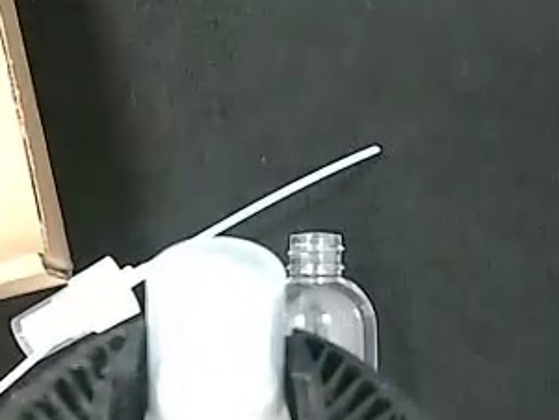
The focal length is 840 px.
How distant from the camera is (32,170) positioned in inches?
10.31

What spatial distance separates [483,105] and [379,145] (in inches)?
1.65

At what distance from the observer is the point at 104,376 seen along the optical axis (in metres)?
0.115

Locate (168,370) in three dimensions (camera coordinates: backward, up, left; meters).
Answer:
(-0.121, -0.023, 0.016)

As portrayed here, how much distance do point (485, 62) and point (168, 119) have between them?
12.1 centimetres

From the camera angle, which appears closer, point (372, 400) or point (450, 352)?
point (372, 400)

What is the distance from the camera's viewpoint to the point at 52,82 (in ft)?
1.027

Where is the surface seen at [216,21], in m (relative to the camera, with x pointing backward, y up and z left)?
(-0.317, 0.071, 0.024)

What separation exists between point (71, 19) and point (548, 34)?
0.587 ft

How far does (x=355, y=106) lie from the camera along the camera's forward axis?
31.6 centimetres

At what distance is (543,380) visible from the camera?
0.310 metres

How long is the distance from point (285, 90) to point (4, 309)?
0.429 ft

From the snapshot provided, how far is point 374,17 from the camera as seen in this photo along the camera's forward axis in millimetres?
318

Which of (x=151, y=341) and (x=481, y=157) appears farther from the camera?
(x=481, y=157)

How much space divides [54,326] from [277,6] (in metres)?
0.143

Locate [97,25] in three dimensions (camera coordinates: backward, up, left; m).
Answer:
(-0.315, 0.069, 0.068)

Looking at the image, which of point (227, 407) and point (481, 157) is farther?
point (481, 157)

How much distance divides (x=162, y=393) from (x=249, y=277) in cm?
2.1

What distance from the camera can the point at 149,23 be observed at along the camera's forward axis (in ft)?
1.036

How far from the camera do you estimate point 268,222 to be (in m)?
0.311

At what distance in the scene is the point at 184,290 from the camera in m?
0.118
